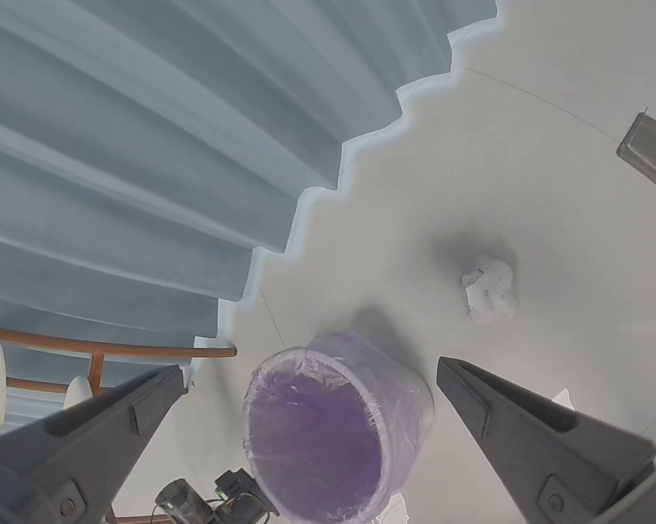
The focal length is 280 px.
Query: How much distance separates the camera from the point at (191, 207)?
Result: 48.9 cm
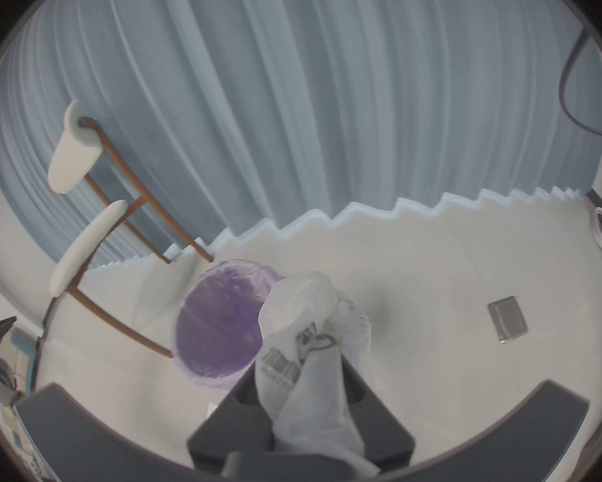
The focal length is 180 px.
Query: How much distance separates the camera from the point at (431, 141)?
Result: 41.7 cm
